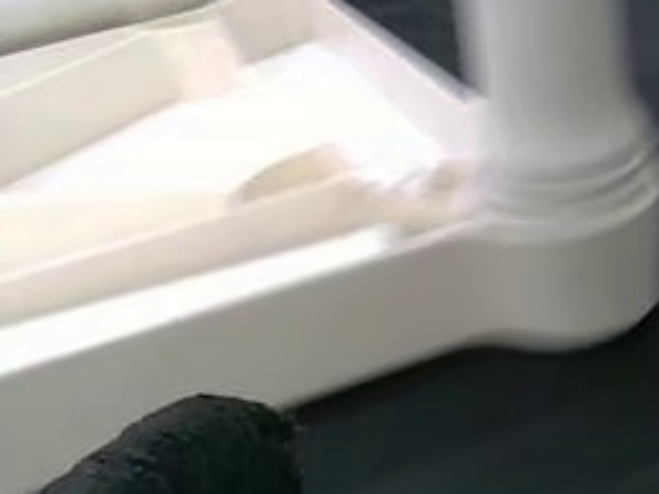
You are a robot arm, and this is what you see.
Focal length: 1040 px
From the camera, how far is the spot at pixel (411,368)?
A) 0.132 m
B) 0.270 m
B) 0.270 m
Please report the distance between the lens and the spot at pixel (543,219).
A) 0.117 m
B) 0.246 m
B) 0.246 m
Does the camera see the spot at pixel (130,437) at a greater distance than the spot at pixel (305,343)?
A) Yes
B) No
B) No
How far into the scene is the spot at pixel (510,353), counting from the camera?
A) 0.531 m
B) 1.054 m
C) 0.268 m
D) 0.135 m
C) 0.268 m
